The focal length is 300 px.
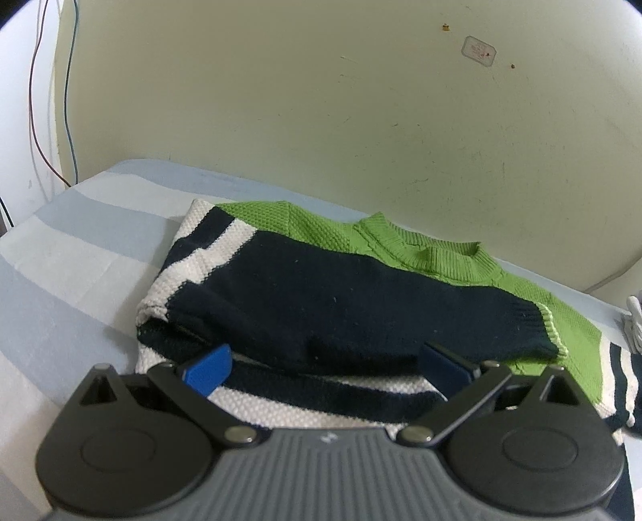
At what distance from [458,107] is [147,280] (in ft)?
1.050

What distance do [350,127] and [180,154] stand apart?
0.703 ft

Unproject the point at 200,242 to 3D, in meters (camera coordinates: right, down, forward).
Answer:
(-0.094, -0.023, 0.204)

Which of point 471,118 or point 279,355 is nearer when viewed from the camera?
point 279,355

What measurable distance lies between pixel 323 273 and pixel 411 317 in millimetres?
67

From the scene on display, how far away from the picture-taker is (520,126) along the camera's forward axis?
241 millimetres

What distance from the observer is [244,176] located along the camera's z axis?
1.089 ft

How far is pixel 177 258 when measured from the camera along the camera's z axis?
0.173m

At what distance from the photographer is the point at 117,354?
13.3 centimetres

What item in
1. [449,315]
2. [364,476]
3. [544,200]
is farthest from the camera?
[544,200]

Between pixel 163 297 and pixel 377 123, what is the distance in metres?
0.256

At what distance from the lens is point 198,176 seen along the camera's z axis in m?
0.312

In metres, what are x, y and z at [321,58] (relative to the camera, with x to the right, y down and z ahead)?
(-0.006, -0.215, 0.240)

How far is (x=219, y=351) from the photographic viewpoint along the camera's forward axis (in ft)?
0.386

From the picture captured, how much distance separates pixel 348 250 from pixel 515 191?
22.3 centimetres

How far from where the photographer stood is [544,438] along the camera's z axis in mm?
46

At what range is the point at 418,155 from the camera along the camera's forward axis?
289 millimetres

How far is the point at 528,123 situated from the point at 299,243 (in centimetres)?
27.7

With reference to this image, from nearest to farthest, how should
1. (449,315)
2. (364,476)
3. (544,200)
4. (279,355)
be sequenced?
(364,476), (279,355), (449,315), (544,200)

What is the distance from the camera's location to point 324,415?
137 mm

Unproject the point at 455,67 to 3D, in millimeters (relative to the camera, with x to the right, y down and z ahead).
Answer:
(127, -204, 221)

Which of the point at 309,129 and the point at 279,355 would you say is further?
the point at 309,129

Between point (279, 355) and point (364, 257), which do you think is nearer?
point (279, 355)
